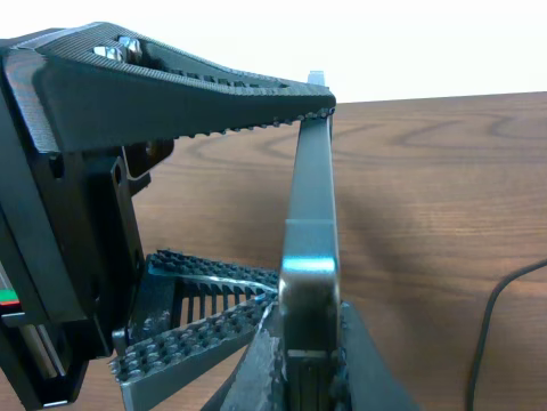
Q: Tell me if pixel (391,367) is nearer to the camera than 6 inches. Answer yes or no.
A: no
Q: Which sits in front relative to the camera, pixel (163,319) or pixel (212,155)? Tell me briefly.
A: Of pixel (163,319) and pixel (212,155), the lower depth value goes to pixel (163,319).
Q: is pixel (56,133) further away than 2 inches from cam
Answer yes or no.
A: yes
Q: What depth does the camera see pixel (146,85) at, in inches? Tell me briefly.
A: Relative to the camera, pixel (146,85) sits at a depth of 3.2 inches.
